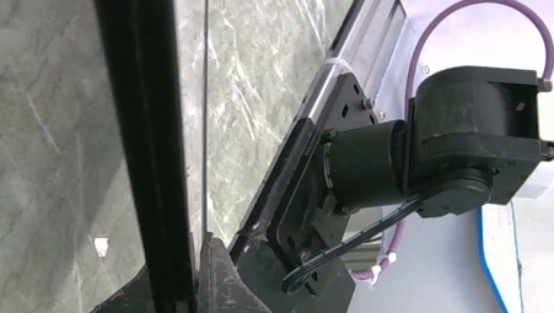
**Question:** Report the depth value at pixel <512, 210>. Answer in cm.
**Answer:** 96.1 centimeters.

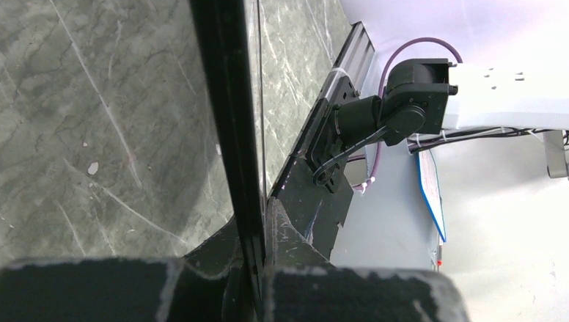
**Question:** Report the depth value at pixel <490, 76>. Answer in cm.
**Answer:** 34.3 centimeters.

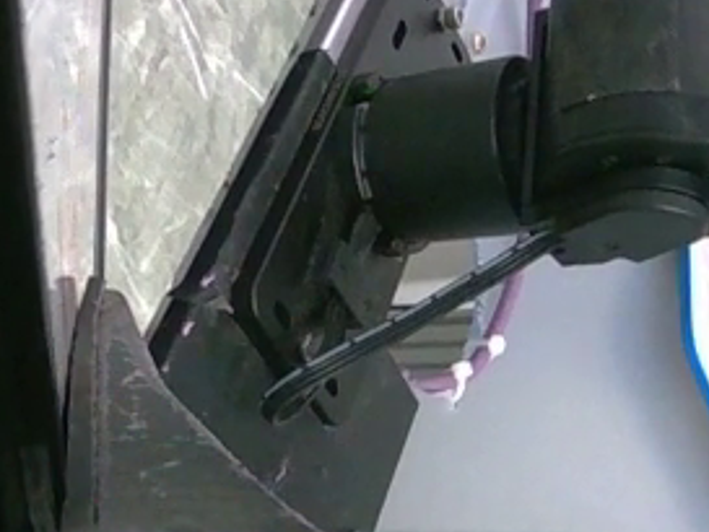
**Question:** Report the depth value at pixel <531, 330>. Answer in cm.
**Answer:** 56.5 centimeters.

